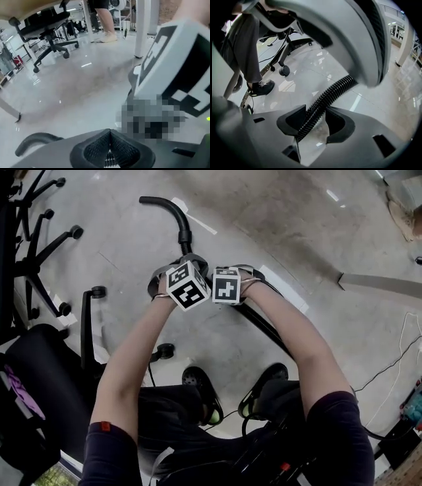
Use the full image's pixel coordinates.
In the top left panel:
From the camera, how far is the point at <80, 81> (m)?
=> 0.364 metres
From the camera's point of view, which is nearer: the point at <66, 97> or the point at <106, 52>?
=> The point at <66, 97>
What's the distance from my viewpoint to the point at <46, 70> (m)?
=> 0.573 metres
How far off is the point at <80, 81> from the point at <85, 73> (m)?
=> 0.069 metres
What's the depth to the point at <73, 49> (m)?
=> 0.896 metres
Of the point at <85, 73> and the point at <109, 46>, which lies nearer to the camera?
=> The point at <85, 73>
